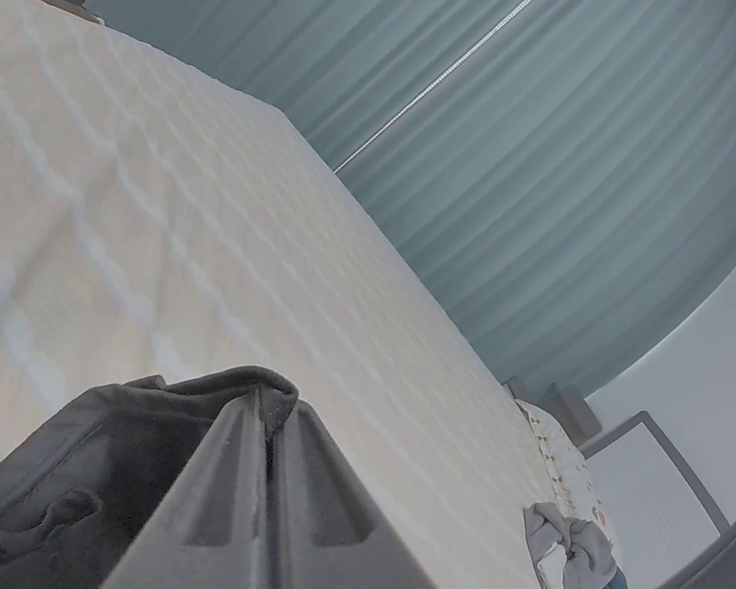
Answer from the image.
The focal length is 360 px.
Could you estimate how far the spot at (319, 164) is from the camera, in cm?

105.5 cm

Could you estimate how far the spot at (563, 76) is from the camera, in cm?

129.8 cm

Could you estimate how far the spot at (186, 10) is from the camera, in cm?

118.7 cm

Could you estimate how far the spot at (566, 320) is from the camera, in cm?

171.5 cm

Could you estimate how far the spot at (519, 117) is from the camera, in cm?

136.7 cm

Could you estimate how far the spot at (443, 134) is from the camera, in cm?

139.8 cm

